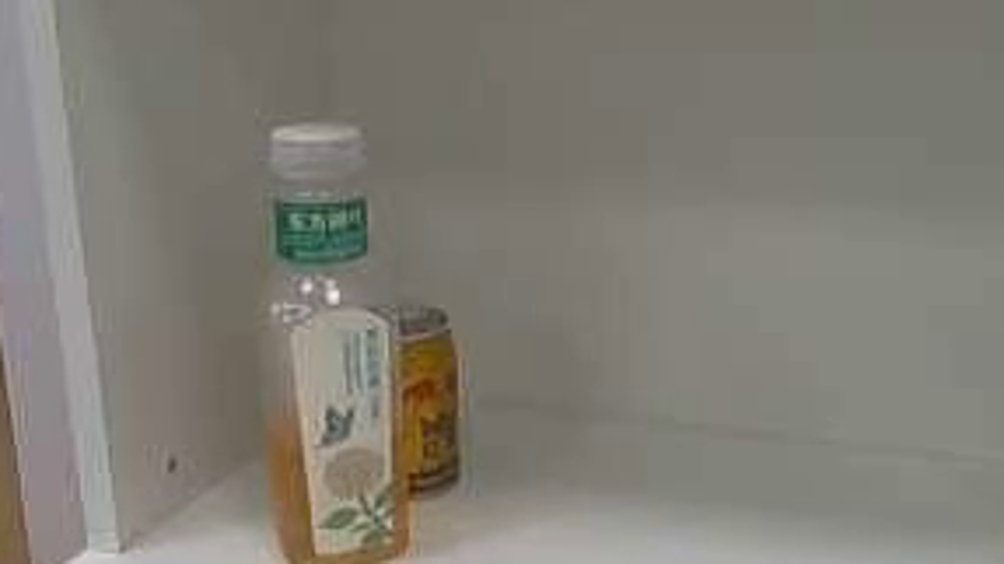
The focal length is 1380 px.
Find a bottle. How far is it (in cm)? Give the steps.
Pixel: (334, 348)
Edges: (265, 350), (397, 341)
Size in the image = √((397 − 265)² + (350 − 341)²) = 132 px
Physical size ≈ 5.8 cm
Distance = focal length × physical size ÷ size in the image = 1380 × 5.8 ÷ 132 = 60.6 cm
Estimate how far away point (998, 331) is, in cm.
75.3
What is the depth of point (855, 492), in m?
0.735
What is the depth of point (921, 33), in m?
0.716
